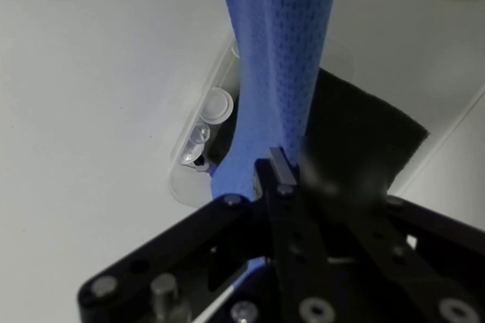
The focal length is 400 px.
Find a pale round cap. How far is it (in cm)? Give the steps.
Position in the image: (217, 106)
Edge pixels: (210, 124), (224, 90)
Size in the image = sqrt((224 - 210)^2 + (124 - 90)^2) = 37 px
Actual size ≈ 3.1 cm
Distance = focal length * actual size / size in the image = 400 * 3.1 / 37 = 33.5 cm
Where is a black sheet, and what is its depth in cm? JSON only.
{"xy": [367, 123], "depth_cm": 28.1}
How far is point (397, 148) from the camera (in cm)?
27.5
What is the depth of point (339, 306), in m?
0.075
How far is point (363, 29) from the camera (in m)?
0.367
